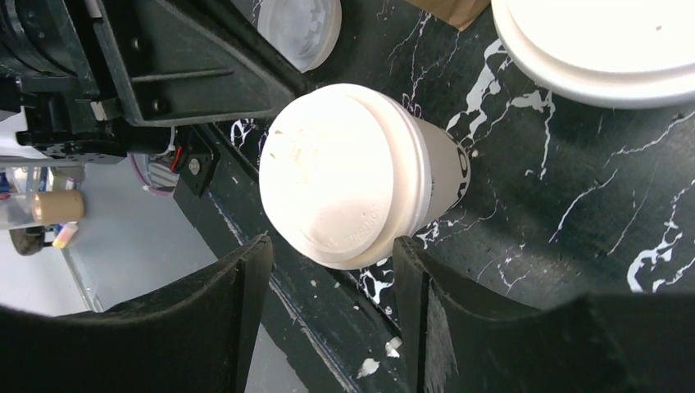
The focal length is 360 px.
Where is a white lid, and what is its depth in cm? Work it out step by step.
Location: (326, 165)
Opposite edges: (326, 95), (326, 264)
Size in pixels = 264 - 95 = 169 px
True size ~ 7.7 cm
Depth = focal length * true size / size in pixels = 360 * 7.7 / 169 = 16.4 cm
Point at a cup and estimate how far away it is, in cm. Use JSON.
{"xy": [365, 173], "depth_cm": 14.9}
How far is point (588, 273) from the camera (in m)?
0.206
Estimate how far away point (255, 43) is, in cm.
18.1
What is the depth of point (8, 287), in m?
0.807
